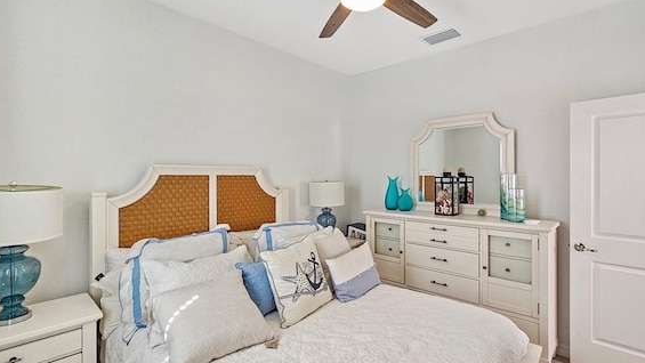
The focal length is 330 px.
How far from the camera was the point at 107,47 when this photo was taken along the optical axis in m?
2.21

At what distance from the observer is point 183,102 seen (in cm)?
256

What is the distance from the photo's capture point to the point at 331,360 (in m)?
1.49

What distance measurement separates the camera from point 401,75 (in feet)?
11.7

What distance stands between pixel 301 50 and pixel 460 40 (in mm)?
1487

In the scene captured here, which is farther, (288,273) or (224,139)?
(224,139)

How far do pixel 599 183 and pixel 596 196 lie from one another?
99 mm

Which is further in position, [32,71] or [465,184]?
[465,184]

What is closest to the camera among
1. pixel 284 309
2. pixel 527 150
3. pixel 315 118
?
pixel 284 309

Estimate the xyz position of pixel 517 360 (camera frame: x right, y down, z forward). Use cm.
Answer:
(101, 92, 168)

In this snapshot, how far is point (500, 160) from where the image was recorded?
2.85 m

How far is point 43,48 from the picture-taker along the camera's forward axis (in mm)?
1986

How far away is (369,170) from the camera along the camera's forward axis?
3874mm

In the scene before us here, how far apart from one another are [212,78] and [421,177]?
2176 millimetres

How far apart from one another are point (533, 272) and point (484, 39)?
79.9 inches

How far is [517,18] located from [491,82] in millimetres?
546

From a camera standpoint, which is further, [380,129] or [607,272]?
[380,129]

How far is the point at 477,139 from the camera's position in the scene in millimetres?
2987

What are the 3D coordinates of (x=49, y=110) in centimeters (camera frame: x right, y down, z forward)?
(-159, -42, 201)

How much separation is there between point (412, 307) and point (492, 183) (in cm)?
150

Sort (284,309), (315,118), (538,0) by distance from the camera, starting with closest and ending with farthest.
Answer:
1. (284,309)
2. (538,0)
3. (315,118)

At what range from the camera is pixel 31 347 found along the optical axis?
161 centimetres

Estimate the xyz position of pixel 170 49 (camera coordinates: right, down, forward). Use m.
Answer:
(-1.12, -0.98, 2.49)
